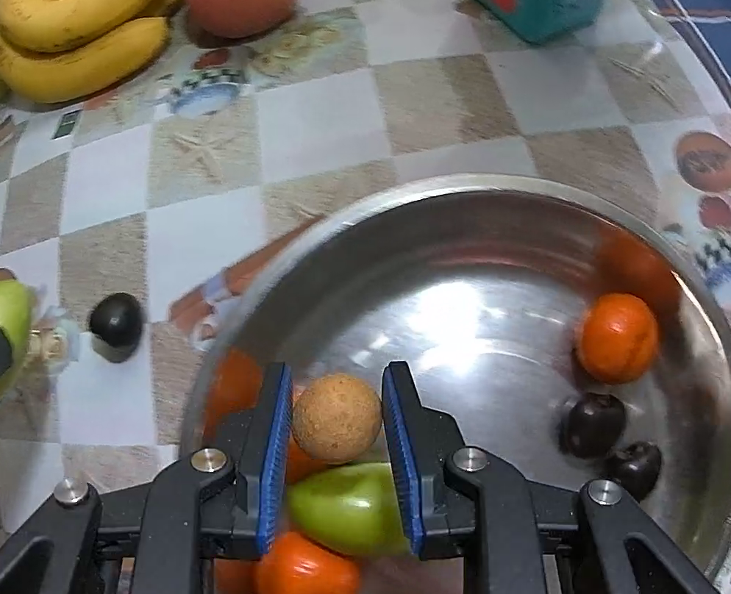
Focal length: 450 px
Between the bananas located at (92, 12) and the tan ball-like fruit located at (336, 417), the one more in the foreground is the tan ball-like fruit.
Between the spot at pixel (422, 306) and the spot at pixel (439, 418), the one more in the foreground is the spot at pixel (439, 418).
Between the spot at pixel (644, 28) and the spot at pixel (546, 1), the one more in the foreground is the spot at pixel (546, 1).
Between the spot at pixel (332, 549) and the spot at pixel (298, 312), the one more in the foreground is the spot at pixel (332, 549).
